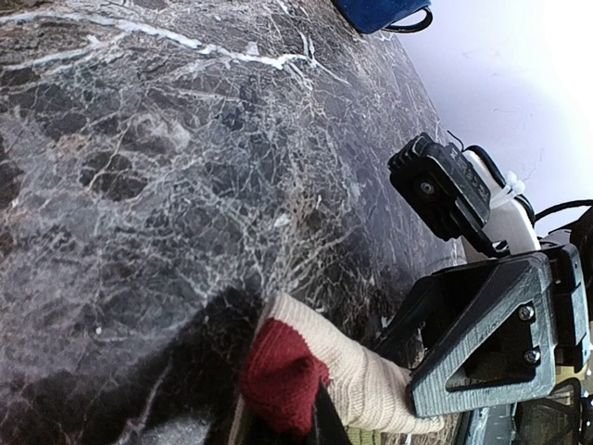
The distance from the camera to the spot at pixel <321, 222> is 14.7 cm.
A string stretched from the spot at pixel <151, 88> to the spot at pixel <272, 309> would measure 8.4 cm.
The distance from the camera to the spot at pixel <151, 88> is 9.6 cm.
